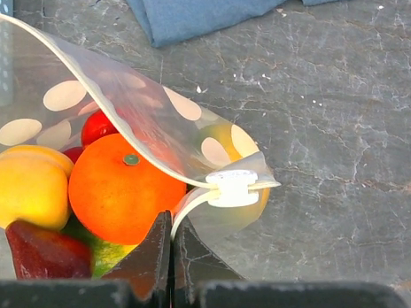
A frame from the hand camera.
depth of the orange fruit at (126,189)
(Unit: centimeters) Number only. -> 20.0
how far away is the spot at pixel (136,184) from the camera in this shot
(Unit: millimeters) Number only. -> 202
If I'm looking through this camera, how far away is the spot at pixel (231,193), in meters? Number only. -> 0.116
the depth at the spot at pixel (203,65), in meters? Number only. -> 0.388
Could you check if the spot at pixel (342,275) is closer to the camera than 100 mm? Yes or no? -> no
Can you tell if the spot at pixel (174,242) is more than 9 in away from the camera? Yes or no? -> no
